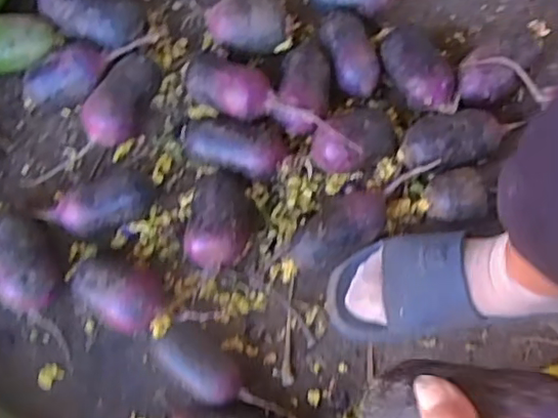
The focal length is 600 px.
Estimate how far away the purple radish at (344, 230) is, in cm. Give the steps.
Edges: (290, 258), (385, 197)
True size ≈ 12.2 cm
Size in the image = √((385 − 290)² + (258 − 197)²) = 113 px
Depth = focal length × true size ÷ size in the image = 600 × 12.2 ÷ 113 = 64.8 cm
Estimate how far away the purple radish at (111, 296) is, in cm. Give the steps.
Edges: (72, 294), (165, 294)
True size ≈ 10.0 cm
Size in the image = 165 − 72 = 93 px
Depth = focal length × true size ÷ size in the image = 600 × 10.0 ÷ 93 = 64.5 cm
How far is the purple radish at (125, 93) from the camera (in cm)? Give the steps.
Edges: (155, 61), (90, 143)
True size ≈ 11.9 cm
Size in the image = √((155 − 90)² + (143 − 61)²) = 105 px
Depth = focal length × true size ÷ size in the image = 600 × 11.9 ÷ 105 = 68.0 cm
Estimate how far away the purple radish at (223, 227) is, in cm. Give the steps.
Edges: (218, 171), (218, 270)
True size ≈ 10.9 cm
Size in the image = 270 − 171 = 99 px
Depth = focal length × true size ÷ size in the image = 600 × 10.9 ÷ 99 = 66.1 cm
